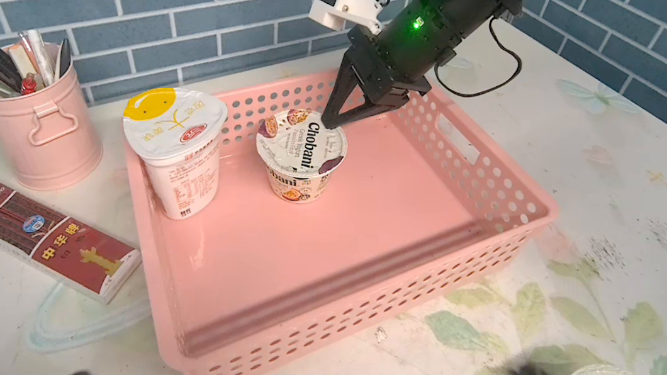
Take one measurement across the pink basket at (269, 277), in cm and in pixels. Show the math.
True size ~ 32.9 cm
Edge pixels: (146, 276), (481, 128)
Apparent size = sqrt((481 - 146)**2 + (276 - 128)**2) = 366 px
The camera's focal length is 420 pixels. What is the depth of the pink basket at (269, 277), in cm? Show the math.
Depth = focal length * true size / apparent size = 420 * 32.9 / 366 = 37.8 cm
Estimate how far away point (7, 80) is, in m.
0.418
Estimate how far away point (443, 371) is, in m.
0.343
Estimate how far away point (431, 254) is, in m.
0.415
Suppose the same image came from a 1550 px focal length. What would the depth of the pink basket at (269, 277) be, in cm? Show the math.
Depth = focal length * true size / apparent size = 1550 * 32.9 / 366 = 139.3 cm
